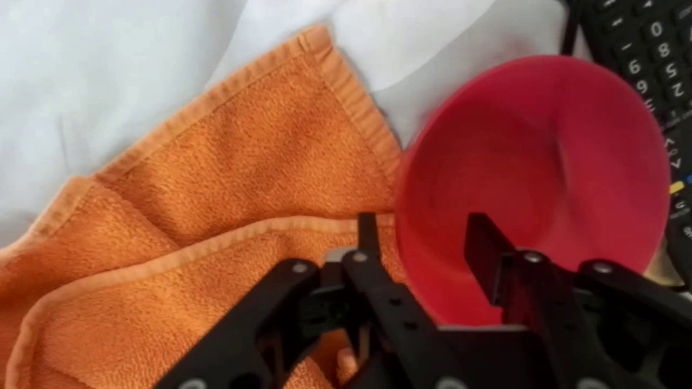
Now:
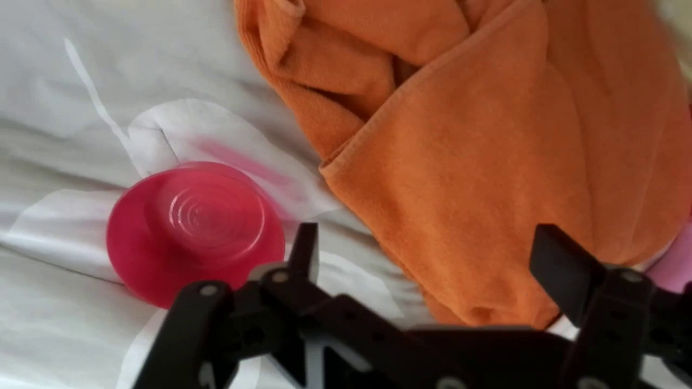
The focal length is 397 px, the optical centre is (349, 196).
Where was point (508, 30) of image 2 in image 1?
out of view
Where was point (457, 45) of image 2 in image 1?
out of view
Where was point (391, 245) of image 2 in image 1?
out of view
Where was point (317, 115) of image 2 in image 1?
out of view
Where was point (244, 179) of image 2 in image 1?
out of view
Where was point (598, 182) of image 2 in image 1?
out of view
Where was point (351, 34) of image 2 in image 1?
out of view
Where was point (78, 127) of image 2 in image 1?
out of view
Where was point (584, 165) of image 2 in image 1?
out of view
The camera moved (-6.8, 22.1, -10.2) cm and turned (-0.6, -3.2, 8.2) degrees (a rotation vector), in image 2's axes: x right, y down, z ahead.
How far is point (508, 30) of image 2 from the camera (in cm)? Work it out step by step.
Match in image 1: out of view, so can't triangulate
Estimated depth ≈ 27.8 cm
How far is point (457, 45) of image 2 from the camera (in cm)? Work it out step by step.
Match in image 1: out of view, so can't triangulate
Estimated depth ≈ 28.7 cm
